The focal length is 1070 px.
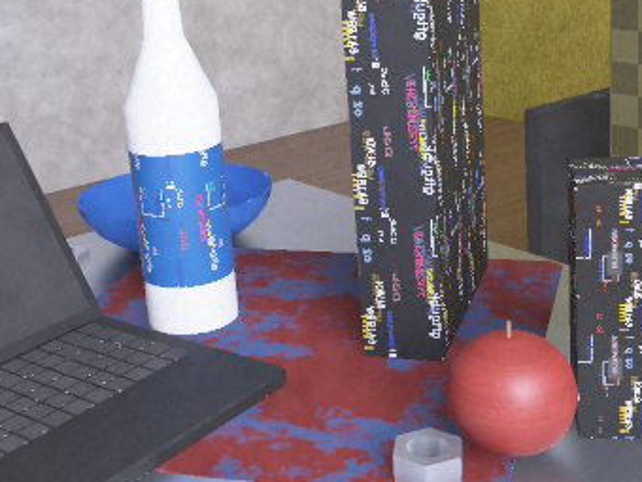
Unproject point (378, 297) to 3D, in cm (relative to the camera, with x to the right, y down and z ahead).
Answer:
(4.2, 4.1, 78.9)

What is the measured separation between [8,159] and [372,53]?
0.338 m

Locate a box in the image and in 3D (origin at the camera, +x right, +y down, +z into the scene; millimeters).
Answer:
[414, 127], at (64, -78, 737)

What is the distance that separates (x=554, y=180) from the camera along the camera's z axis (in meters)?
2.343

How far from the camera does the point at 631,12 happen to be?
1929mm

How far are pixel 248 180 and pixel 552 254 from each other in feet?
4.554

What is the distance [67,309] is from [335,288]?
232 millimetres

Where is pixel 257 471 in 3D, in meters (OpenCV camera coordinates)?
(-0.039, 0.141, 0.665)

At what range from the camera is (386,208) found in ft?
2.505

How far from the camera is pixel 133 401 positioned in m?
0.736

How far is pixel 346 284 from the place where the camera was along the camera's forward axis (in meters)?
0.947

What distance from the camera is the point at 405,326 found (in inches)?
31.11

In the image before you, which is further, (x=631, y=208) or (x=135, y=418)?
(x=135, y=418)

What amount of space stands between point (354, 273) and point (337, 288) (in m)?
0.038

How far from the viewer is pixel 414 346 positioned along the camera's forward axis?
794mm

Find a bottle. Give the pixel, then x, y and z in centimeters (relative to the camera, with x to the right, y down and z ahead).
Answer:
(176, 169), at (-11.2, -5.6, 82.2)

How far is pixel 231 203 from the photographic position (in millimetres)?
1141
